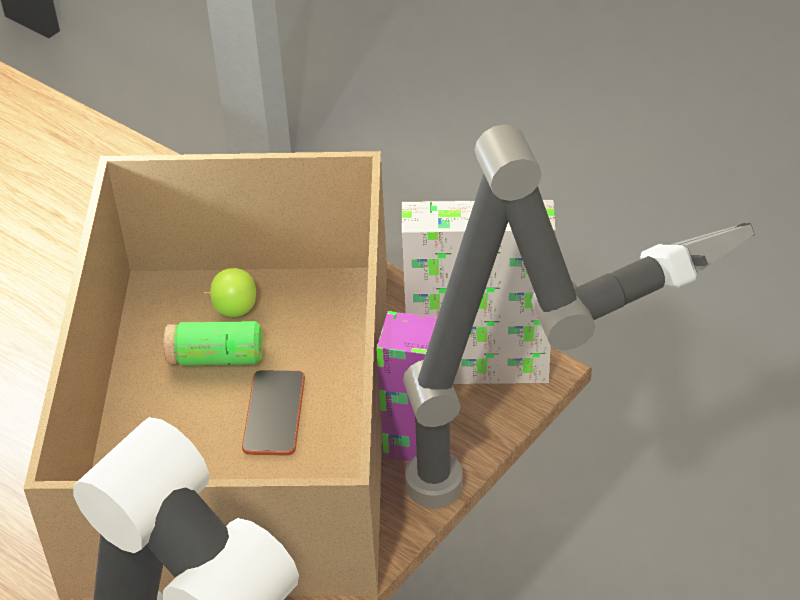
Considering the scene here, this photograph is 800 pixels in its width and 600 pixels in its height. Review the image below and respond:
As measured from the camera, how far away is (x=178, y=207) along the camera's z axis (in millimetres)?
2299

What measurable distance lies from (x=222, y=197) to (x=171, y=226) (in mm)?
99

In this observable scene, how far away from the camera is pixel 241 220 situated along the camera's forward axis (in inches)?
91.16

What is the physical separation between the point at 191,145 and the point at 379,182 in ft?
4.88

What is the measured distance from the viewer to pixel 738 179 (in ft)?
11.29

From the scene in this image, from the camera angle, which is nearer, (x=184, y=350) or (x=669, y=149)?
(x=184, y=350)

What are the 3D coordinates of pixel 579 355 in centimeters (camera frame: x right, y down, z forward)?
(35.2, 10.9, 308.7)

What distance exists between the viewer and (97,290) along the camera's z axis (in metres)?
2.17

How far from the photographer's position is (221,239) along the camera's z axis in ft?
7.69

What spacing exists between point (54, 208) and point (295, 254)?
1.394 feet

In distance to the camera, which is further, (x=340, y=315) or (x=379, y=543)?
(x=340, y=315)

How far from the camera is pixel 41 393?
2.22 meters

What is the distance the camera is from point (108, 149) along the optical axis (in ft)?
8.55

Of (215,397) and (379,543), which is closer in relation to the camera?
(379,543)

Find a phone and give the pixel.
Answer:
(273, 412)

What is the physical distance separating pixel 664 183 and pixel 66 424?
71.35 inches

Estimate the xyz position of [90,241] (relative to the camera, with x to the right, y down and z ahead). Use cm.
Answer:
(-41.8, -7.9, 213.1)

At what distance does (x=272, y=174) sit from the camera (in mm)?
2252
